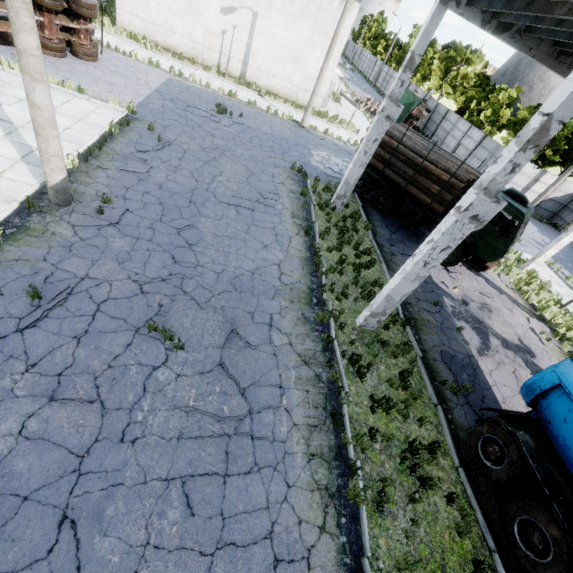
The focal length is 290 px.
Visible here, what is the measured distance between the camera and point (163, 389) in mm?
5848

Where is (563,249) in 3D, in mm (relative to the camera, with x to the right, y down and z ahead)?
(23333, -3129, 24125)

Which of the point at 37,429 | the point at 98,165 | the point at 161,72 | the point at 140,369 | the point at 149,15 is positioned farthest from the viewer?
the point at 149,15

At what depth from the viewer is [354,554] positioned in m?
5.13

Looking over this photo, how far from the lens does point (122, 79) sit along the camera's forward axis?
15.7 metres

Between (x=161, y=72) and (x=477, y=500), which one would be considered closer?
(x=477, y=500)

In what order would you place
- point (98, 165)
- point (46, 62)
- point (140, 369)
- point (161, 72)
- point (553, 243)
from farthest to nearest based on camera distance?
point (161, 72)
point (553, 243)
point (46, 62)
point (98, 165)
point (140, 369)

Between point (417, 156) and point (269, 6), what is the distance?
17518mm

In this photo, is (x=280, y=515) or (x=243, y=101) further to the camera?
(x=243, y=101)

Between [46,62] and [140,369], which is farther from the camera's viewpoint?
[46,62]

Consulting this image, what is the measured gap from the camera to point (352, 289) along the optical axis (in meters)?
10.3

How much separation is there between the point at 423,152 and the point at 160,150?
11.6m

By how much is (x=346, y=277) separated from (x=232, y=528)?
26.3 feet

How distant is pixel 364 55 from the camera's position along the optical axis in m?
66.2

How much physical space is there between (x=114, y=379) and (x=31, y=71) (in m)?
6.56

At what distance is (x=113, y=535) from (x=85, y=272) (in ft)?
17.8

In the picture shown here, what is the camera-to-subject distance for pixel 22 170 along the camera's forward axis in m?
8.55

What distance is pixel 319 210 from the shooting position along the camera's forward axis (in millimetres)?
13430

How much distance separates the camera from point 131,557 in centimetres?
418

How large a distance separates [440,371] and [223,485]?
7241mm

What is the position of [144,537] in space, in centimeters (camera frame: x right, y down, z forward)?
(-216, 382, 436)

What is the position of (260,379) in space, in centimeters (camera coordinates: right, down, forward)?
(-60, 218, 675)

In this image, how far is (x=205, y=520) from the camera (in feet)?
15.5
